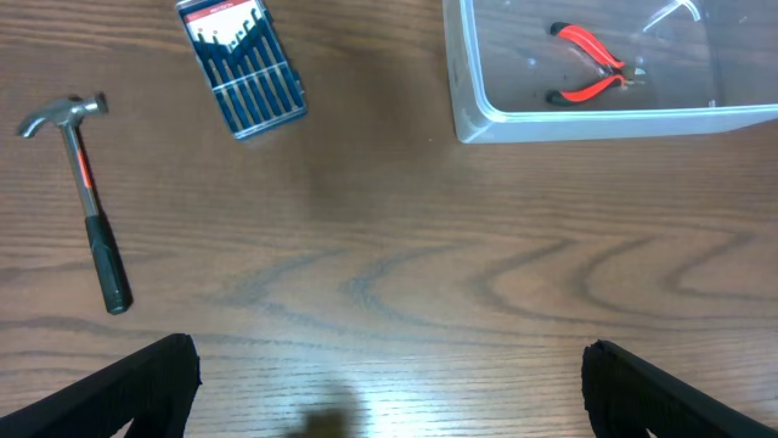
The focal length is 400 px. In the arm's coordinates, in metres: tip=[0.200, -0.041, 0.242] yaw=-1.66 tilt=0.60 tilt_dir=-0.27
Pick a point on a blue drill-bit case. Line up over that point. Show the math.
Blue drill-bit case: pixel (255, 83)
Spot straight below the gripper: (352, 297)
Gap right in the picture ≈ -0.091 m
Gap up in the picture ≈ 0.185 m
Picture right, in the arm's axes = (cos(yaw), sin(yaw)) = (cos(-1.66), sin(-1.66)) = (-0.089, -0.996)
Picture up, in the arm's axes = (-sin(yaw), cos(yaw)) = (0.996, -0.089)
Move = gap right × picture right + gap up × picture up = -0.091 × (-0.089, -0.996) + 0.185 × (0.996, -0.089) = (0.192, 0.074) m
Target = tip + move = (0.200, -0.041) + (0.192, 0.074) = (0.392, 0.033) m
Length of the move = √(0.192² + 0.074²) = 0.206 m
Already lined up (within 0.02 m)? 0.206 ≥ 0.02, so no
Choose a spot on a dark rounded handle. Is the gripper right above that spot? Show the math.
Dark rounded handle: pixel (114, 285)
Spot straight below the gripper: (352, 297)
Gap right in the picture ≈ -0.192 m
Gap up in the picture ≈ 0.008 m
Picture right, in the arm's axes = (cos(yaw), sin(yaw)) = (cos(-1.66), sin(-1.66)) = (-0.089, -0.996)
Picture up, in the arm's axes = (-sin(yaw), cos(yaw)) = (0.996, -0.089)
Move = gap right × picture right + gap up × picture up = -0.192 × (-0.089, -0.996) + 0.008 × (0.996, -0.089) = (0.025, 0.191) m
Target = tip + move = (0.200, -0.041) + (0.025, 0.191) = (0.225, 0.150) m
Length of the move = √(0.025² + 0.191²) = 0.193 m
Lined up (within 0.02 m)? 0.193 ≥ 0.02, so no
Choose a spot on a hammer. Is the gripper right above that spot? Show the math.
Hammer: pixel (66, 111)
Spot straight below the gripper: (352, 297)
Gap right in the picture ≈ -0.244 m
Gap up in the picture ≈ 0.152 m
Picture right, in the arm's axes = (cos(yaw), sin(yaw)) = (cos(-1.66), sin(-1.66)) = (-0.089, -0.996)
Picture up, in the arm's axes = (-sin(yaw), cos(yaw)) = (0.996, -0.089)
Move = gap right × picture right + gap up × picture up = -0.244 × (-0.089, -0.996) + 0.152 × (0.996, -0.089) = (0.173, 0.229) m
Target = tip + move = (0.200, -0.041) + (0.173, 0.229) = (0.373, 0.188) m
Length of the move = √(0.173² + 0.229²) = 0.287 m
Lined up (within 0.02 m)? 0.287 ≥ 0.02, so no
